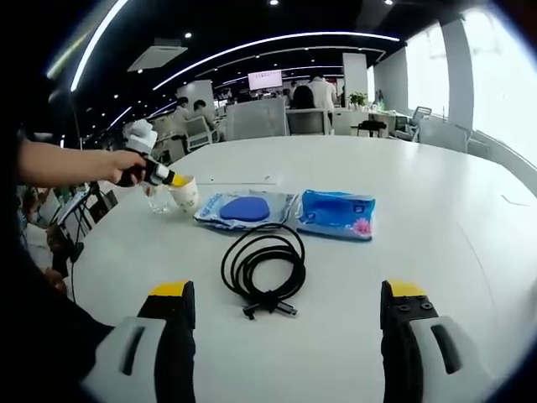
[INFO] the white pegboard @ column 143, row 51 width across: White pegboard not visible
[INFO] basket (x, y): No basket visible
[INFO] breadth of the blue wipes pack @ column 337, row 213: 3.2 in
